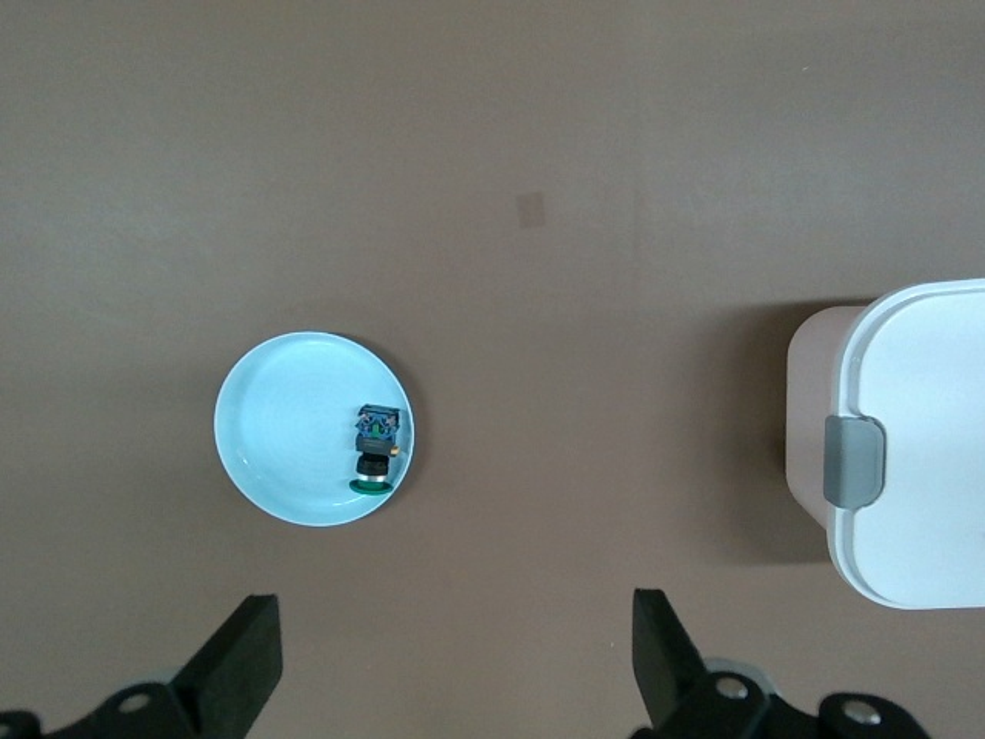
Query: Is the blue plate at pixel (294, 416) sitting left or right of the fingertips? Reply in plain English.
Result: To grasp the blue plate at pixel (294, 416), the jaws have to slide left.
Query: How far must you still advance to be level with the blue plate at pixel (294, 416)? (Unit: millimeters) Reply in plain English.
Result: The fingertips would draw even with the blue plate at pixel (294, 416) after a forward move of 399mm.
